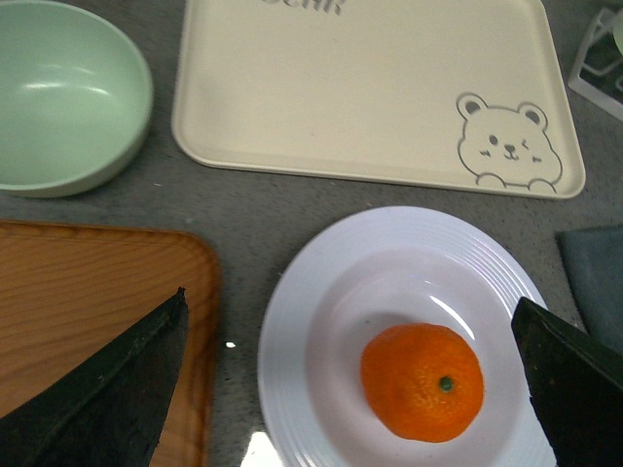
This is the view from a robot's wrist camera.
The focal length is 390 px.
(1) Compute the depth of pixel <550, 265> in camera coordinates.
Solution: about 0.348 metres
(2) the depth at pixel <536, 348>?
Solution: about 0.090 metres
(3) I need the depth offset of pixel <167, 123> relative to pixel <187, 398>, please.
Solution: about 0.069 metres
